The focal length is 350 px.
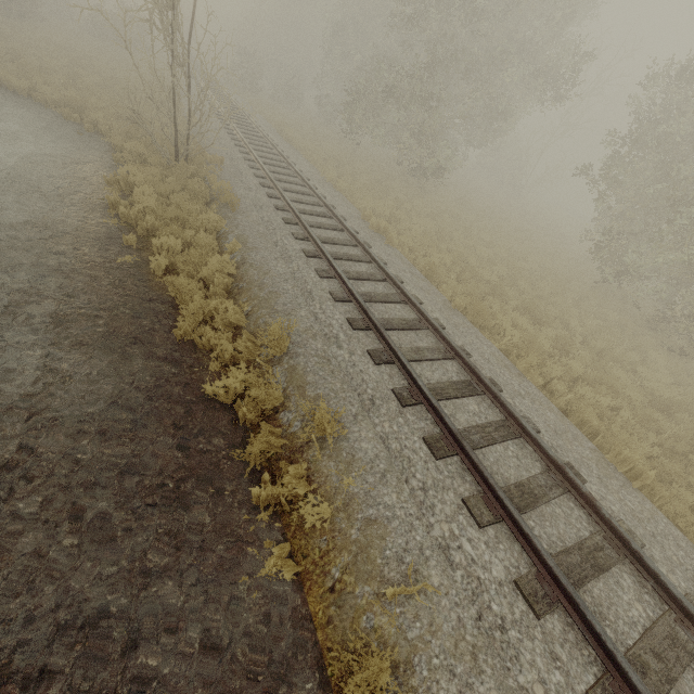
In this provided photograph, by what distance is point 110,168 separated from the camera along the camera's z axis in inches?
440

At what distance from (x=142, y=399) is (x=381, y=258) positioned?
7260 mm

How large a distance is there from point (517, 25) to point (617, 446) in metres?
23.5

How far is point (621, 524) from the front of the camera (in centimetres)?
509

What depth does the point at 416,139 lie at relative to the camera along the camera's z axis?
19.4 metres

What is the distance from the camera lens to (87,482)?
414 cm

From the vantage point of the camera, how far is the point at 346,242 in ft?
33.9

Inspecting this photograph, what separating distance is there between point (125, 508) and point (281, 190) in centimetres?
1046

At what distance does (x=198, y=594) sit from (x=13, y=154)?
13.1 metres

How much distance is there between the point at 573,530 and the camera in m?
4.80

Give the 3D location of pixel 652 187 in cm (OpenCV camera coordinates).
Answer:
(1285, -673, 1461)

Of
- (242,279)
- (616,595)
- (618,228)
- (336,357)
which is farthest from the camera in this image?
(618,228)

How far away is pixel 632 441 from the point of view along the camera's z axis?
732 centimetres

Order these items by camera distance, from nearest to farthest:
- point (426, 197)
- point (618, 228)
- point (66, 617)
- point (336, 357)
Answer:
point (66, 617)
point (336, 357)
point (618, 228)
point (426, 197)

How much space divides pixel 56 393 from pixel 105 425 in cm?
91

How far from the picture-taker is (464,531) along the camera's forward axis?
431 cm

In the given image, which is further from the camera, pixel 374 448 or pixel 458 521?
pixel 374 448

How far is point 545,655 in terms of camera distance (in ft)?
11.5

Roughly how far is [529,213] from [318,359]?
28649 mm

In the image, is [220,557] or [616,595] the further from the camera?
[616,595]

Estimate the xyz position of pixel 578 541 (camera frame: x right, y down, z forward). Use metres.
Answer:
(3.09, 2.60, 4.63)

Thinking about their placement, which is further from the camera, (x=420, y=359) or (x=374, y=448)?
(x=420, y=359)
